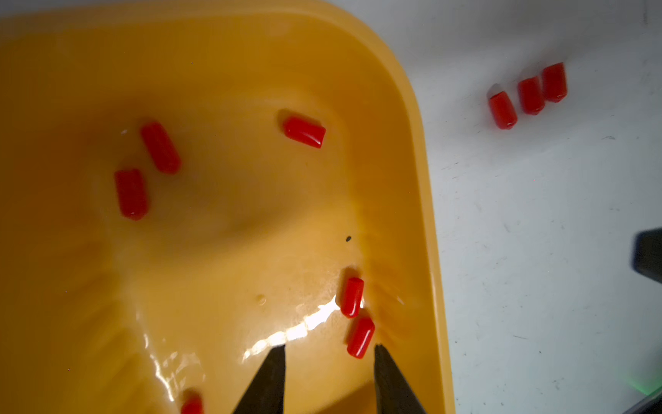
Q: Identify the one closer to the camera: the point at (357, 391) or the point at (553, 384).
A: the point at (357, 391)
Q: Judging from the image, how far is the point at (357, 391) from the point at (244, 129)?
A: 17.6 cm
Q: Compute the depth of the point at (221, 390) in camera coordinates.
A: 15.6 cm
